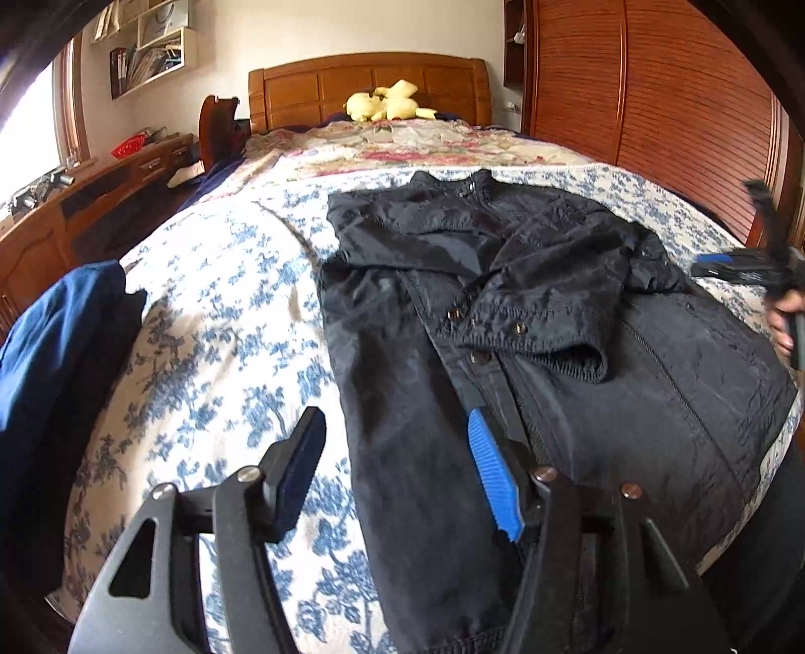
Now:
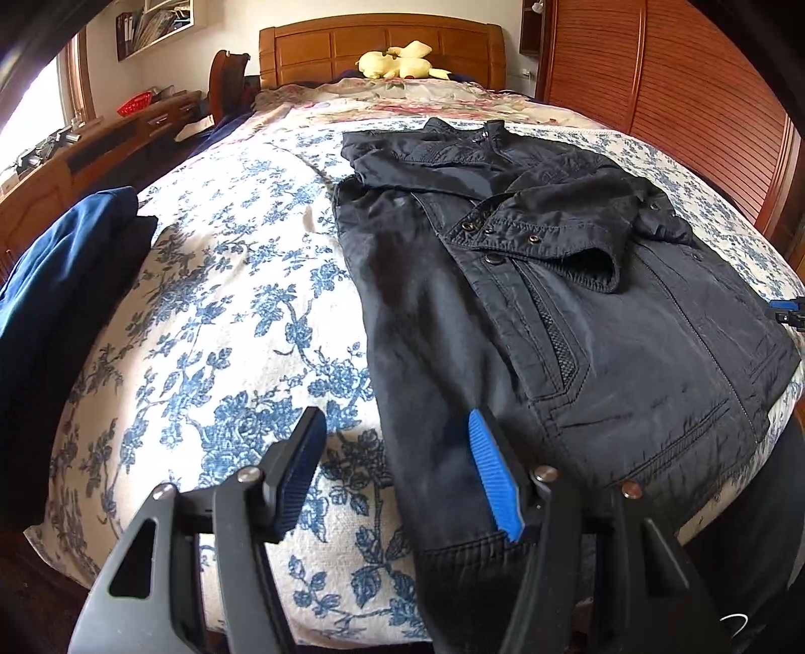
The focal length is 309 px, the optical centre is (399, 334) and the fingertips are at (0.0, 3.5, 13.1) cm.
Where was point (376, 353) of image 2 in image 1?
[359, 483]
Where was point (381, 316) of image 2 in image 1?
[364, 441]
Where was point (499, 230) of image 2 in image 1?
[485, 318]
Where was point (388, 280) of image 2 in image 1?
[371, 396]
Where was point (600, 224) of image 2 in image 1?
[589, 303]
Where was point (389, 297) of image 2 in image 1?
[372, 417]
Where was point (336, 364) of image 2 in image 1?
[326, 482]
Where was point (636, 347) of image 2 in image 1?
[619, 445]
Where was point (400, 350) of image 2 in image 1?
[382, 478]
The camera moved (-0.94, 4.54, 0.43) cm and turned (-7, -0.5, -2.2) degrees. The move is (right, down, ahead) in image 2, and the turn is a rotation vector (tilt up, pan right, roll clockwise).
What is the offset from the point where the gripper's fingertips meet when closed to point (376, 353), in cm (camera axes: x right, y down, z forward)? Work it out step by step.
In image 1: (359, 483)
Lens distortion: too large to triangulate
Depth by eye ≈ 13.7 cm
Right of the camera = (x - centre x) × depth / focal length = (376 - 399) × 13.7 / 309 = -1.0 cm
Down from the camera = (y - centre y) × depth / focal length = (353 - 334) × 13.7 / 309 = 0.8 cm
From the fingertips = (right, down, depth) - fingertips = (-1.0, 0.8, 13.7) - (0.0, 3.5, 13.1) = (-1.0, -2.7, 0.6) cm
Is that point where the fingertips would close? no
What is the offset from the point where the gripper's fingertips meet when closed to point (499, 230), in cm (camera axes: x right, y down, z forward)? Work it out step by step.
In image 1: (485, 318)
Lens distortion: too large to triangulate
Depth by eye ≈ 22.7 cm
Right of the camera ≈ 8.0 cm
Down from the camera ≈ -8.3 cm
From the fingertips = (right, down, depth) - fingertips = (8.0, -8.3, 22.7) - (0.0, 3.5, 13.1) = (8.0, -11.8, 9.6) cm
Is that point where the fingertips would close? no
